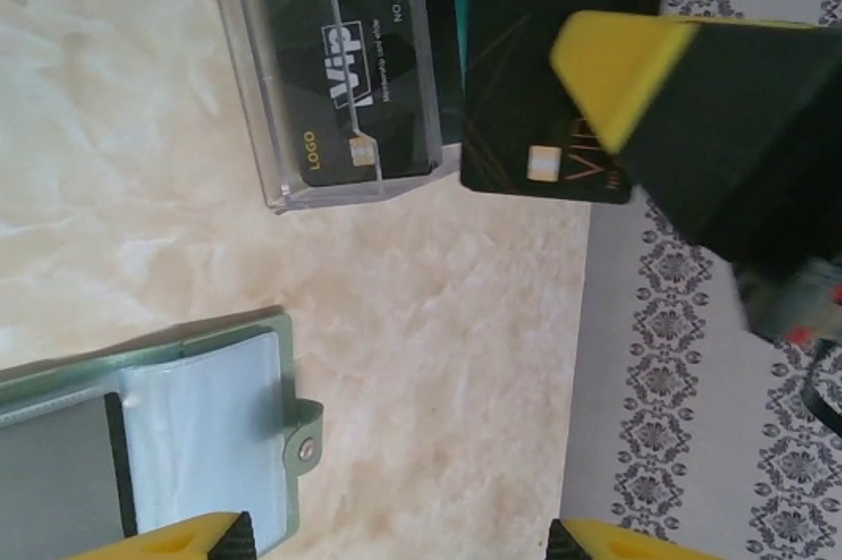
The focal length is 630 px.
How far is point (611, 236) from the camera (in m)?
0.671
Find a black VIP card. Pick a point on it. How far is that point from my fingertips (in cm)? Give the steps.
Where the fingertips would meet: at (401, 545), depth ≈ 9.4 cm
Black VIP card: at (355, 64), depth ≈ 23.8 cm
Ahead = object depth - fingertip depth = 23.8 - 9.4 = 14.4 cm
Right of the fingertips ≈ -1.7 cm
Down from the fingertips ≈ -13.2 cm
Straight-line distance = √(ahead² + right² + down²) = √(14.4² + (-1.7)² + (-13.2)²) = 19.6 cm
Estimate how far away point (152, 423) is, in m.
0.208
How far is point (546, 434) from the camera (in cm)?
58.4
